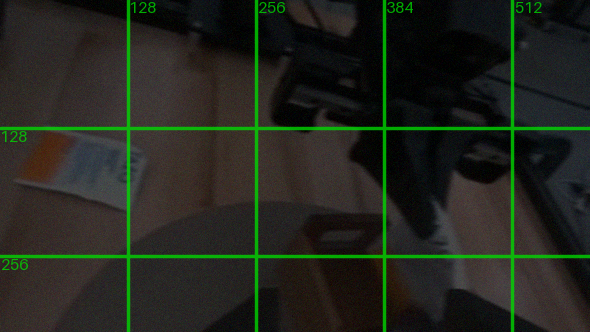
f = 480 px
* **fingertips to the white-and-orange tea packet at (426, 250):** 18.0 cm
